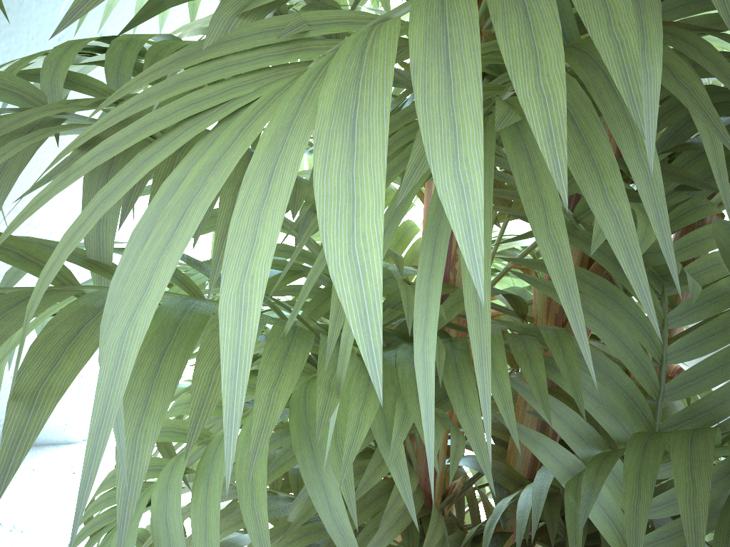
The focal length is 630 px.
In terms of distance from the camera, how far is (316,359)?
380mm

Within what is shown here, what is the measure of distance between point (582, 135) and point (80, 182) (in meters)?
1.33

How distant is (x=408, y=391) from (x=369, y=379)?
0.02 m

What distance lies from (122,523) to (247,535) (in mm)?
289

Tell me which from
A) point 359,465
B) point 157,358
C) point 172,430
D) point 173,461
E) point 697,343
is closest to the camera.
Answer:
point 157,358

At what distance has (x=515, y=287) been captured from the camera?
0.56 metres

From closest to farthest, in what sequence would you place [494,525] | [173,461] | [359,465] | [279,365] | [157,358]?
1. [157,358]
2. [279,365]
3. [173,461]
4. [494,525]
5. [359,465]

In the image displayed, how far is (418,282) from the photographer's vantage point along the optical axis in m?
0.21

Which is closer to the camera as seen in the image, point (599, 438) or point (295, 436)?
point (295, 436)

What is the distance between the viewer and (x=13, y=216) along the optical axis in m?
1.35

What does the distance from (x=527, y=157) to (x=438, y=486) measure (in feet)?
0.88

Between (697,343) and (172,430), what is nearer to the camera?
(172,430)

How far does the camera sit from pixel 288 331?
0.76ft

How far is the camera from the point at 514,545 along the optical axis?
388 millimetres

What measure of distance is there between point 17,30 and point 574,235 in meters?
1.08

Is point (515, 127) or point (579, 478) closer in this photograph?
point (515, 127)

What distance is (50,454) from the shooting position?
201cm

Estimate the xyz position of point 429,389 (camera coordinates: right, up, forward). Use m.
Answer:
(0.02, -0.04, 0.20)

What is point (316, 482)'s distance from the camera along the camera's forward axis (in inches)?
9.8

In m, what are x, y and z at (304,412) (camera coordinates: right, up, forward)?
(-0.03, -0.06, 0.27)

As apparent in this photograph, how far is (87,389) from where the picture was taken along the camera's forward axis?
1.91 meters

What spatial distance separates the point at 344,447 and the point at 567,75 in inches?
6.0

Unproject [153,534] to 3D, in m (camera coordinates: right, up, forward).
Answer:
(-0.08, -0.10, 0.23)
